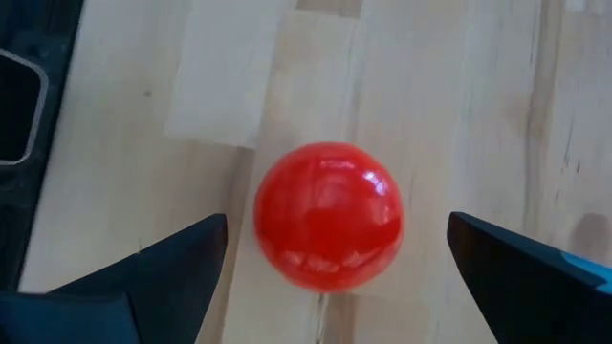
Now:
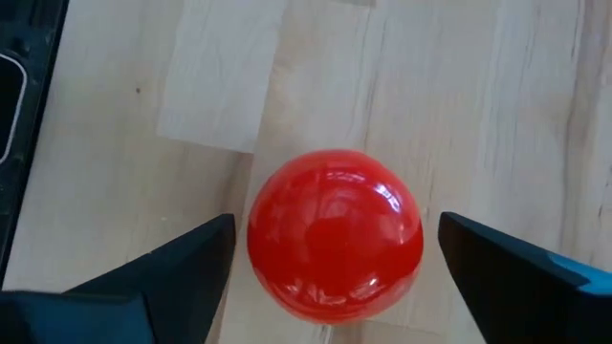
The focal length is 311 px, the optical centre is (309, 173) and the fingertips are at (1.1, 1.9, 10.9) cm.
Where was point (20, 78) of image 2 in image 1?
[38, 83]
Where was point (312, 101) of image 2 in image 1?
[306, 101]
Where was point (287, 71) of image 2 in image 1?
[283, 74]
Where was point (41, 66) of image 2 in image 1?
[57, 71]
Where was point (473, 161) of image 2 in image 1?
[448, 154]
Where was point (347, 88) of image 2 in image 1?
[336, 89]
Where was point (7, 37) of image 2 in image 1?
[24, 45]
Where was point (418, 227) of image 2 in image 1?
[400, 208]
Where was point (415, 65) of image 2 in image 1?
[395, 70]
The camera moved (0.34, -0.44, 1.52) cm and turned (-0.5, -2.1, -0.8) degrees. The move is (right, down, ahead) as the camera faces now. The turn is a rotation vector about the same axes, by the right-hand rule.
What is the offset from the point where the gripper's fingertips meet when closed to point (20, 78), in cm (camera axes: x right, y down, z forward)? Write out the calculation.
In image 1: (38, 83)
Lens distortion: small
Corrected for the turn = (38, 83) rotated by (0.5, 2.1, 0.8) degrees = (58, 79)
Parallax in x = 58 - 20 = 38 px
Pixels from centre = 58 - 309 = -251 px
Depth = (focal length · move right - pixels from centre · move ahead) / parallax = (311 · 0.34 - (-251) · 1.52) / 38 = (105.74 - (-381.52)) / 38 = 487.26 / 38 = 12.8 cm
Right of the camera ≈ -12.1 cm
Down from the camera ≈ -4.0 cm
Offset = (right, down, depth) - fingertips = (-12.1, -4.0, 12.8) - (1.1, 1.9, 10.9) = (-13.2, -5.9, 1.9) cm
Between the fingers? no
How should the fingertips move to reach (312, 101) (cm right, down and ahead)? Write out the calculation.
In image 1: (306, 101)
Lens distortion: small
Corrected for the turn = (306, 101) rotated by (0.5, 2.1, 0.8) degrees = (318, 98)
Parallax in x = 318 - 312 = 6 px, too small to triangulate
Depth ≈ 12.9 cm
Right of the camera = (x - centre x) · depth / focal length = (312 - 309) · 12.9 / 311 = 0.1 cm
Down from the camera = (y - centre y) · depth / focal length = (101 - 173) · 12.9 / 311 = -3.0 cm
Offset = (right, down, depth) - fingertips = (0.1, -3.0, 12.9) - (1.1, 1.9, 10.9) = (-1.0, -4.9, 2.0) cm
Between the fingers? no
